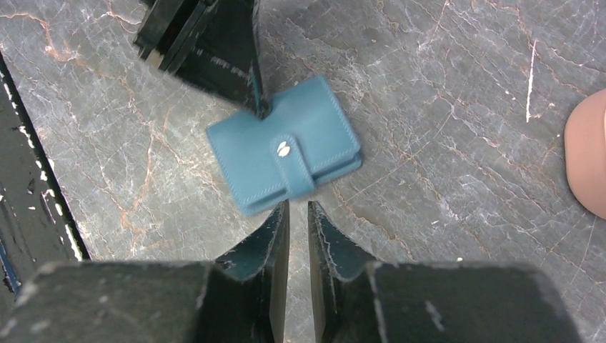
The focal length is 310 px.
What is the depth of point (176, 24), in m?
0.170
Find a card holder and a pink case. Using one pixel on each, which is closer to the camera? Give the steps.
Card holder: pixel (243, 153), depth ≈ 24.2 cm
Pink case: pixel (590, 161), depth ≈ 20.9 cm
Compare the depths: 20.9 < 24.2
Answer: pink case
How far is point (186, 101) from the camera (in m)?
0.268
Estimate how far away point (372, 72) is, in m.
0.256
